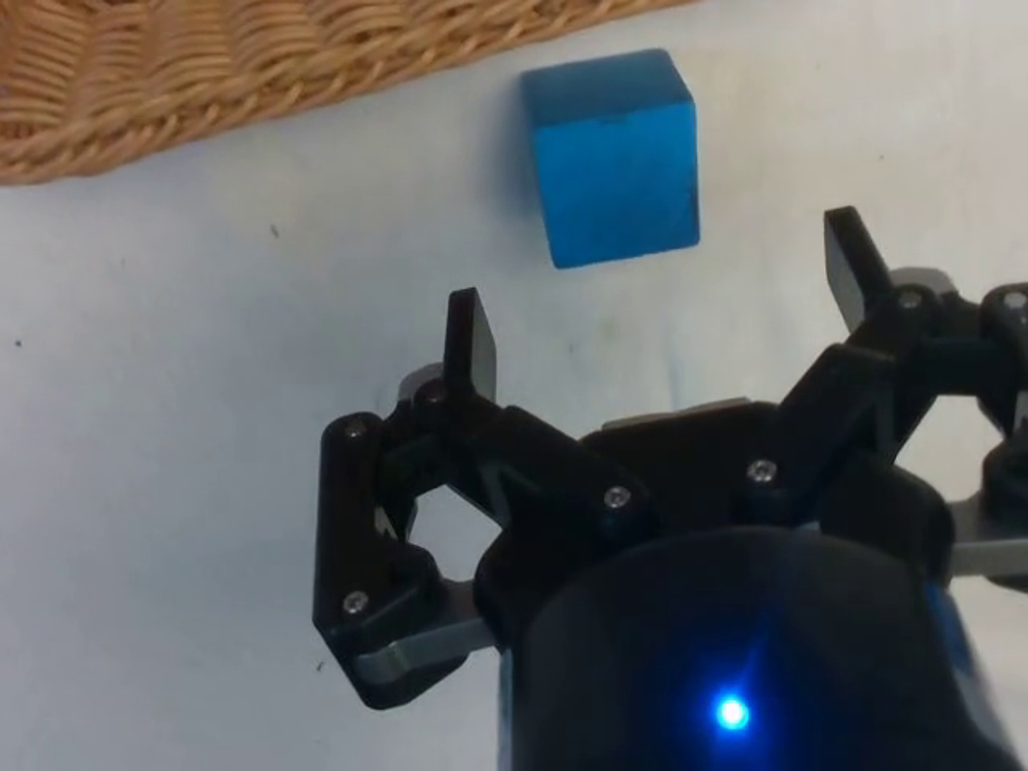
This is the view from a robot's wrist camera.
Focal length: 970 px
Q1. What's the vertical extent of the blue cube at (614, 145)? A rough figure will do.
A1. In this pose, the height of the blue cube at (614, 145) is 0.05 metres.

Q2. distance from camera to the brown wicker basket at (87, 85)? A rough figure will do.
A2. The z-distance from the camera to the brown wicker basket at (87, 85) is 0.27 metres.

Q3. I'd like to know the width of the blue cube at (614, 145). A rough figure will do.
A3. For the blue cube at (614, 145), the width is 0.05 metres.

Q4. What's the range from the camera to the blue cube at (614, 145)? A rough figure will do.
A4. The depth of the blue cube at (614, 145) is 0.29 metres.

